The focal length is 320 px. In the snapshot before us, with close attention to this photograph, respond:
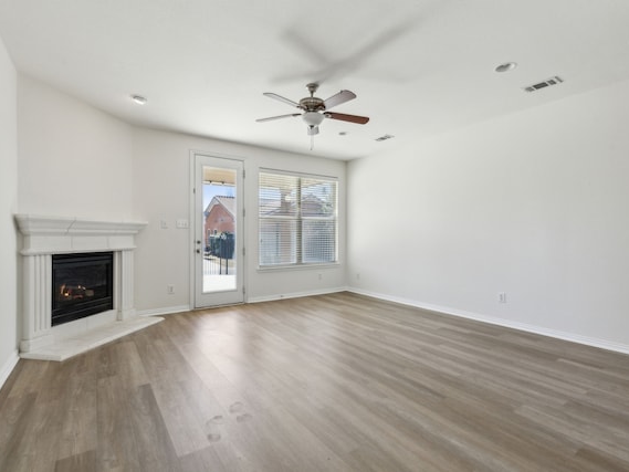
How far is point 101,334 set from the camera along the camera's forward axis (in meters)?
3.57

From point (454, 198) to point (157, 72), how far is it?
4157 millimetres

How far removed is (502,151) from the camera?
4.25 meters

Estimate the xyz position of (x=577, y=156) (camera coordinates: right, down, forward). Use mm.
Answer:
(2942, -890, 3622)

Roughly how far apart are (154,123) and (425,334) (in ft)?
14.7

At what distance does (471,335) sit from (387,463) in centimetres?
261

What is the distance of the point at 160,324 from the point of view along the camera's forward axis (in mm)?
4078

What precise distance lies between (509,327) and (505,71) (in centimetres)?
301

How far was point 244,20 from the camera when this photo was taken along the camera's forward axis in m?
2.32

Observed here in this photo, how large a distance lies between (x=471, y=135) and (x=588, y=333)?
2.81m

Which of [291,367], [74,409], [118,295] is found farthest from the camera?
[118,295]

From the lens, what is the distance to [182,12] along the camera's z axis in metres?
2.23

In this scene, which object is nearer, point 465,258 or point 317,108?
point 317,108

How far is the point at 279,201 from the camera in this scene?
5.89 meters

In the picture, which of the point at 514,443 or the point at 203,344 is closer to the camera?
the point at 514,443

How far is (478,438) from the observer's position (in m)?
1.85

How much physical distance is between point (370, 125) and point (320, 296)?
3186 mm

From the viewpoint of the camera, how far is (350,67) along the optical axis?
9.76 ft

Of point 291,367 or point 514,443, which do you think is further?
point 291,367

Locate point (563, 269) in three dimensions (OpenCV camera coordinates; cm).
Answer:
(286, 38, 372)

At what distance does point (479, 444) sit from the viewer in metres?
1.79

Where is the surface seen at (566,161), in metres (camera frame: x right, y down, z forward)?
(2.88, -0.85, 3.70)

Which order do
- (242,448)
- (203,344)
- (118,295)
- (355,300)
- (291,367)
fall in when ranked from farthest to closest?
(355,300), (118,295), (203,344), (291,367), (242,448)
